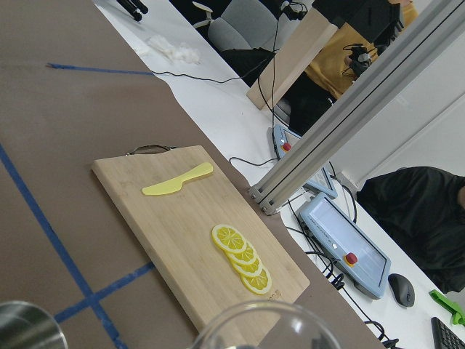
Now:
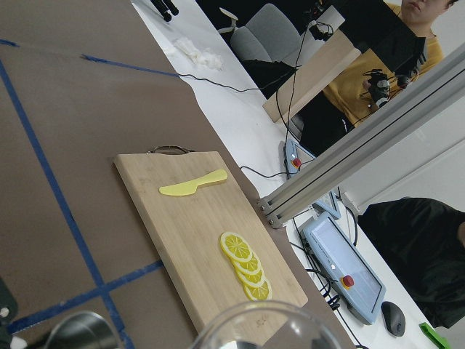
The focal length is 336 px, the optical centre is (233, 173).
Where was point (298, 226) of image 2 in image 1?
[295, 210]
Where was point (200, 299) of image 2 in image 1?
[196, 297]
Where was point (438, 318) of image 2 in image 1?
[448, 284]
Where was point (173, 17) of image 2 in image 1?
[143, 15]
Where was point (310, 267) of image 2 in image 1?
[311, 249]
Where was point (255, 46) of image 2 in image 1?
[233, 36]
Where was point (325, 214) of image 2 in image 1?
[321, 194]
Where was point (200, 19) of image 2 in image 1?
[172, 15]
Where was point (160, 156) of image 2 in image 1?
[140, 157]
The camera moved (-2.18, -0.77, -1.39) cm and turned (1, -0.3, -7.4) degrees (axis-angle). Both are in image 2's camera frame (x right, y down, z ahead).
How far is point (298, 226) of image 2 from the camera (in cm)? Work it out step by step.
Match in image 1: (295, 210)
Lens distortion: small
With the camera's turn undone = (295, 210) rotated by (-1, 0.3, 7.4) degrees = (291, 224)
Parallax in x = 291 - 298 = -7 px, too small to triangulate
Depth by eye ≈ 97.6 cm
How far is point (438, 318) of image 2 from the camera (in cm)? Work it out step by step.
Match in image 1: (448, 284)
Lens distortion: small
With the camera's turn undone = (448, 284) rotated by (-1, 0.3, 7.4) degrees = (435, 318)
Parallax in x = 435 - 438 = -3 px, too small to triangulate
Depth by eye ≈ 142.5 cm
